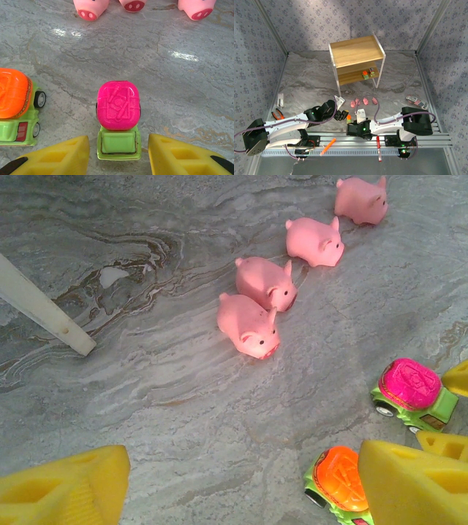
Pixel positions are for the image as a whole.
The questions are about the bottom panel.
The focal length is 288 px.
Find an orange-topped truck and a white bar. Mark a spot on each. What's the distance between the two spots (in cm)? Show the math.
Orange-topped truck: at (337, 479), depth ≈ 13.9 cm
White bar: at (44, 309), depth ≈ 14.3 cm
Difference across the image ≈ 16.9 cm
Depth difference = 14.3 − 13.9 = 0.4 cm
Distance = √(difference across the image² + depth difference²) = √(16.9² + 0.4²) = 16.9 cm
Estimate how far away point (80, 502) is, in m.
0.067
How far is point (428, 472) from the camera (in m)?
0.068
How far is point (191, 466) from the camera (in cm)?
17.2
